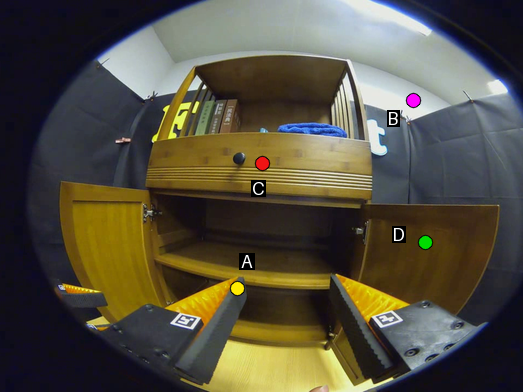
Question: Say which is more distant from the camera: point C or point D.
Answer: Point C is further away.

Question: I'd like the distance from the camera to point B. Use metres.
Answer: 0.878 m, roughly.

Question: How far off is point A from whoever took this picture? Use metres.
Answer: It's about 0.125 m away.

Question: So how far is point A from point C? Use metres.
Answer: Straight line: 0.284 m.

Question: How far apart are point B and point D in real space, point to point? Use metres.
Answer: That's roughly 1.729 m.

